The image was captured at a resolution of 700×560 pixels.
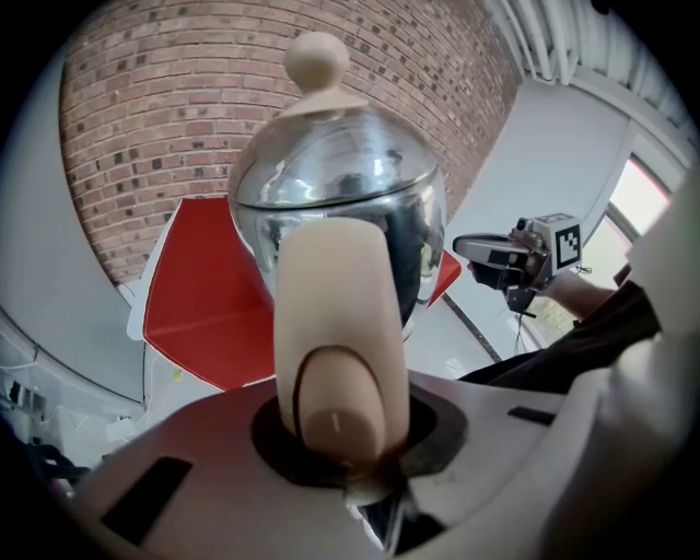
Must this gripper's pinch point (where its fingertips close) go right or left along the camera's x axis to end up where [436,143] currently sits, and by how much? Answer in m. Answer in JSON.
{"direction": "right", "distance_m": 0.561}

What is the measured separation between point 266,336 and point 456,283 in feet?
6.095

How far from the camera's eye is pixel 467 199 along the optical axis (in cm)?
139.3

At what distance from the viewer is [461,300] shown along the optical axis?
1601 millimetres

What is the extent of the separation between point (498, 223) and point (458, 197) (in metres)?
0.461

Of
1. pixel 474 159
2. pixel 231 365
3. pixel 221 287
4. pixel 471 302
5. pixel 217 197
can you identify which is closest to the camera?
pixel 221 287

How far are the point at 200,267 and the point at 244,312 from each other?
0.175 meters

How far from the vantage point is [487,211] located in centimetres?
126.8

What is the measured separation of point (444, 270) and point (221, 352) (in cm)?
87.5

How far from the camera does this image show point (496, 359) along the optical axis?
1.302 metres

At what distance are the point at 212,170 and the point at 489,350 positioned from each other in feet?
8.193

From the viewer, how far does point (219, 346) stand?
0.941 ft

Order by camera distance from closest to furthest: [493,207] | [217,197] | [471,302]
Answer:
[217,197]
[493,207]
[471,302]

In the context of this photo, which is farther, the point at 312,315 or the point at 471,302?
the point at 471,302

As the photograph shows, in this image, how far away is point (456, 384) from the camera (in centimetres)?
6.8

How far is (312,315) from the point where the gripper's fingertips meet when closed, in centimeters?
6.0

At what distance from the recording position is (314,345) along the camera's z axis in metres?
0.068

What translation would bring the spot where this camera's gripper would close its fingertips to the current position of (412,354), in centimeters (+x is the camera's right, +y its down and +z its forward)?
(47.5, 51.9, 107.0)

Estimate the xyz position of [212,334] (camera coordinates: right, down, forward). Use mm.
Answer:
(-266, 101, 255)

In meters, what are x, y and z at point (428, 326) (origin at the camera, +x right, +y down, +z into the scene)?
(0.714, 0.416, 1.416)

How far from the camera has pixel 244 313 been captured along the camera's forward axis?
28.1 centimetres

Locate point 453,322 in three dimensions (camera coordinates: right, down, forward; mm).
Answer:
(1079, 427, 1551)

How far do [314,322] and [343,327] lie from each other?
0.043ft

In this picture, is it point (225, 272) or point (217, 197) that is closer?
point (225, 272)

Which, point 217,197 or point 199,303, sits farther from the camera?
point 217,197

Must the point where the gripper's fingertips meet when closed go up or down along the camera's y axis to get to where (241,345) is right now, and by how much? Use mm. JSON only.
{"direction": "down", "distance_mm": 93}

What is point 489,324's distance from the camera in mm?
1367
